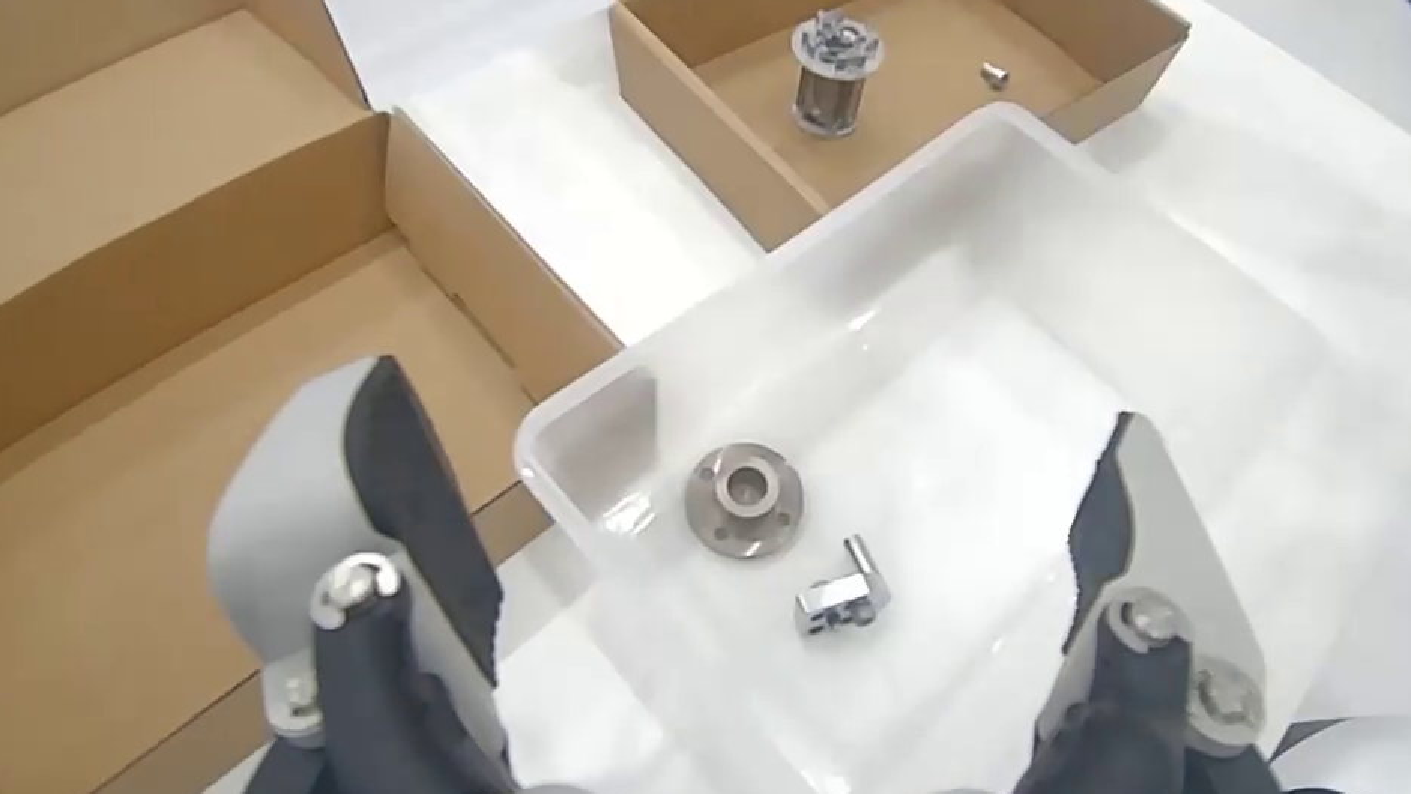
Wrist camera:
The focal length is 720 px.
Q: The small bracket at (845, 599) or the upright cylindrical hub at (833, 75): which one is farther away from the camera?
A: The upright cylindrical hub.
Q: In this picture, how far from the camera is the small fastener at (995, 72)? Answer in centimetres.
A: About 50.3 centimetres.
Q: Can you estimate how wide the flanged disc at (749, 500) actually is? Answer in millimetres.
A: About 57 millimetres.
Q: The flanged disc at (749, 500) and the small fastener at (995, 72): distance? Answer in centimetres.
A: About 36.7 centimetres.
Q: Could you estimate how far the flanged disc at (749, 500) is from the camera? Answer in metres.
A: About 0.338 metres.
